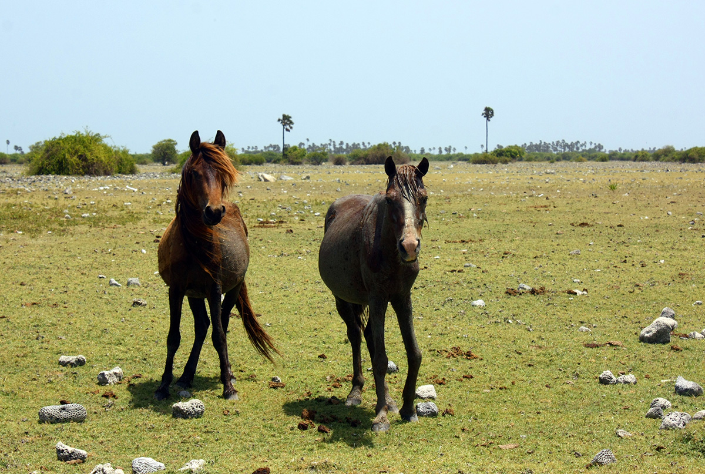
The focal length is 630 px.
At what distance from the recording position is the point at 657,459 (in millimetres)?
4594

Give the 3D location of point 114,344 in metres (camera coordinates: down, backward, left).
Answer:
(1.38, -8.10, 3.06)

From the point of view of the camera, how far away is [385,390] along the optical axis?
222 inches

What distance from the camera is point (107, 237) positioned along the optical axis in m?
16.9

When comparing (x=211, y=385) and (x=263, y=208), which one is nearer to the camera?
(x=211, y=385)

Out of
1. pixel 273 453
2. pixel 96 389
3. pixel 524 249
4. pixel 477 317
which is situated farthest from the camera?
pixel 524 249

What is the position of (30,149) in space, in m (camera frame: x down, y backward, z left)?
(-6.76, -48.72, 24.86)

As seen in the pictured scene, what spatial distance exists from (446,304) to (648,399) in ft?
14.1

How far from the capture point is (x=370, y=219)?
5.79m

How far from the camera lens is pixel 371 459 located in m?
4.86

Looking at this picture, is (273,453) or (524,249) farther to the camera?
(524,249)

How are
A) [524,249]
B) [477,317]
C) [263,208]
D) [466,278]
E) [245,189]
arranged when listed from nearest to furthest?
[477,317], [466,278], [524,249], [263,208], [245,189]

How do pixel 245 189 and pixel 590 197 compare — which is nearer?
pixel 590 197

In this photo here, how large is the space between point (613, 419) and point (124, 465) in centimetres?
407

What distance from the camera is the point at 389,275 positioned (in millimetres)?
5480

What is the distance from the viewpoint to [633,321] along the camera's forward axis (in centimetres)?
887

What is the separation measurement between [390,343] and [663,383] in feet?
10.5

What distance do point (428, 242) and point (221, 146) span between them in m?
9.88

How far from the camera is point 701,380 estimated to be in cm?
649

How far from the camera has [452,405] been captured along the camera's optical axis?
6.08 metres

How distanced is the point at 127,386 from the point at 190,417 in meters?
1.23

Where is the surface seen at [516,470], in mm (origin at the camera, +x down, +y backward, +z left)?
(1682, -4547, -1184)

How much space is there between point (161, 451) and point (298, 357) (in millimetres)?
2913
